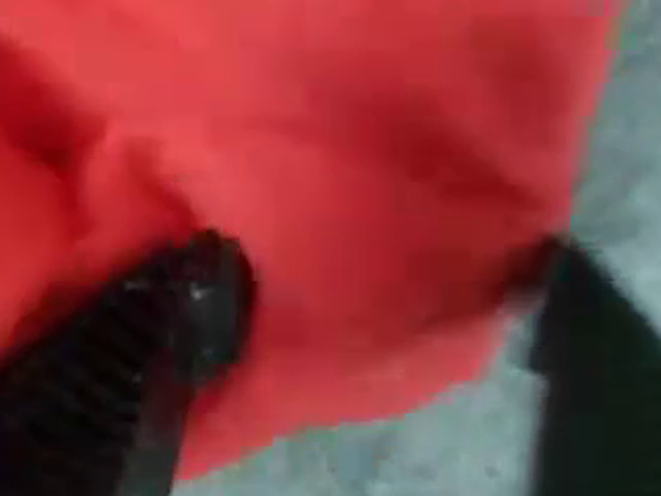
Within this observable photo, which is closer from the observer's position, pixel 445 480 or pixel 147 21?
pixel 147 21

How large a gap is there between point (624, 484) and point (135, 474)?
4.7 centimetres

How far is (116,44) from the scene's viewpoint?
0.11 metres

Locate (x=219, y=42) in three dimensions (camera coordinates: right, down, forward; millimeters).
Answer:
(-13, -25, 111)

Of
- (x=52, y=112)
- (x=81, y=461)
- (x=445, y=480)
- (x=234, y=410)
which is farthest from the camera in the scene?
(x=445, y=480)

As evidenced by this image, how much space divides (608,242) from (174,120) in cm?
6.2

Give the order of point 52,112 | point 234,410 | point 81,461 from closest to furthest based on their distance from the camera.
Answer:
point 81,461, point 52,112, point 234,410

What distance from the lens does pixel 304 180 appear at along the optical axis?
0.404 ft

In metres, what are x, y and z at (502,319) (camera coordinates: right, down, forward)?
(0.024, 0.010, 0.136)

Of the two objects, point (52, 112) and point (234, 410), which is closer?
point (52, 112)

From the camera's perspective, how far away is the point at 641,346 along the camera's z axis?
0.11 meters

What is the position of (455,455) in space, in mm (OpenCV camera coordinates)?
(21, 35, 164)

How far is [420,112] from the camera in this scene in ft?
0.38

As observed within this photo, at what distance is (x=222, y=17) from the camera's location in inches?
4.27

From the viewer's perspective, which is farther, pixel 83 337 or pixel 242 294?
pixel 242 294

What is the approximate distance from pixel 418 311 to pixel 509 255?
1.5cm

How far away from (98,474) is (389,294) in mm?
52

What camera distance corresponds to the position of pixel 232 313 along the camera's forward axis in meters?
0.13

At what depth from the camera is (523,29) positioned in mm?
108

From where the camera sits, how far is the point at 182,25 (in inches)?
4.30

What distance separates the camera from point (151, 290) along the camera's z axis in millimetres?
117

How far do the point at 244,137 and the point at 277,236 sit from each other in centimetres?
1.5

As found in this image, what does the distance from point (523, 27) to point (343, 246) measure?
39 mm
